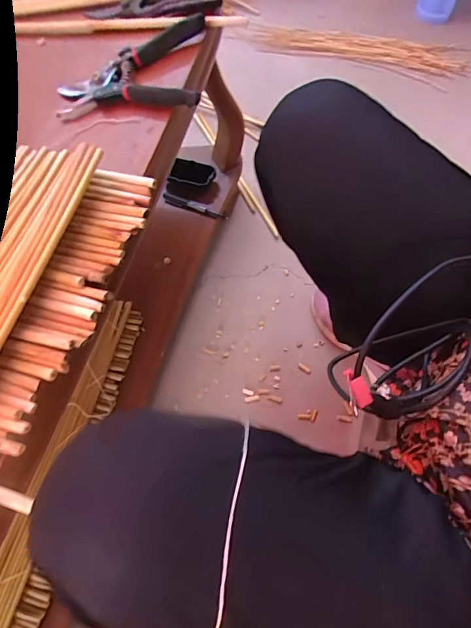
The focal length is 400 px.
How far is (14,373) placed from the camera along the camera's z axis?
0.325m

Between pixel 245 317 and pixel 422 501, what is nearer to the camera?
pixel 422 501

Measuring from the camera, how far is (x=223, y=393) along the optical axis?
69.4cm

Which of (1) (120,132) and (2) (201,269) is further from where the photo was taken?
(2) (201,269)

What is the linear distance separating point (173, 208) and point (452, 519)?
2.099 feet

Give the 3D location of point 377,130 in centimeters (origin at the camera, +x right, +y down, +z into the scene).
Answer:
(12.3, -16.0, 35.2)

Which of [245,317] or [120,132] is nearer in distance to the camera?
[120,132]

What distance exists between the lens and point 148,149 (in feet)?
1.434

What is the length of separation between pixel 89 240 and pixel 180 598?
0.299m

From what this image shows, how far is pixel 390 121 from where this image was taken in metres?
0.346

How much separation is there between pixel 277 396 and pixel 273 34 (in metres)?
1.012

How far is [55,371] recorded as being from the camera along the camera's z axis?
0.321 m

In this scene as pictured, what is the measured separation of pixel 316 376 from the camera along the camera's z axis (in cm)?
68.9

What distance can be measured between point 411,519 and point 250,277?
0.571 metres

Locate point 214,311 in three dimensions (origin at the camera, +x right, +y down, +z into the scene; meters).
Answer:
(-0.039, -0.006, 0.767)

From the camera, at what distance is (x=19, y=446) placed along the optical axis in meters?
0.291

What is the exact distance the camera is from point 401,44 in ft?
3.374

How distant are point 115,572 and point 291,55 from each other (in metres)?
1.274

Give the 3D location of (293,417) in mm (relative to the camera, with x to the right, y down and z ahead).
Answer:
(94, 169, 660)

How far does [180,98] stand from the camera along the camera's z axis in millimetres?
442

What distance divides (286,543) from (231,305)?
1.759ft

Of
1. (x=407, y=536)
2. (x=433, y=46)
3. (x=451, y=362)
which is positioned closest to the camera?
(x=407, y=536)

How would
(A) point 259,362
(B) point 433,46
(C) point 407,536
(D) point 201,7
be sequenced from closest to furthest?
(C) point 407,536, (D) point 201,7, (A) point 259,362, (B) point 433,46
